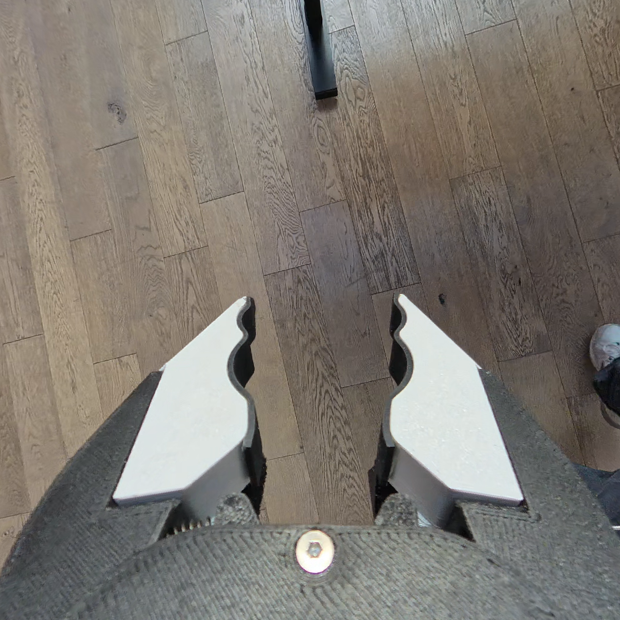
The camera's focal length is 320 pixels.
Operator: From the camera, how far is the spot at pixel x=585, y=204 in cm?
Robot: 97.9
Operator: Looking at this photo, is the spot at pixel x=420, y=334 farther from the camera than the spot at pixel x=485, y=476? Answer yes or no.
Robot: Yes
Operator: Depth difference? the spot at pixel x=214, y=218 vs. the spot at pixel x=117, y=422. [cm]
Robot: 107.3
